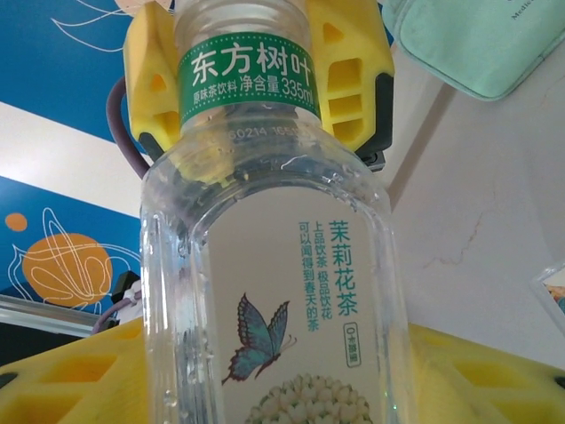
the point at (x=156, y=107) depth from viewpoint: 108 mm.
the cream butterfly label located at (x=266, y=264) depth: 62 mm.
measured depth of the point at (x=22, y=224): 628 mm.
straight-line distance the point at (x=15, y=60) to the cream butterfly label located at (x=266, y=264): 677 mm.
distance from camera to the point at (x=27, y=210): 620 mm.
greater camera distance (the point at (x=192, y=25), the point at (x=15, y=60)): The point at (x=15, y=60).
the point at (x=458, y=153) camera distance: 588 mm.
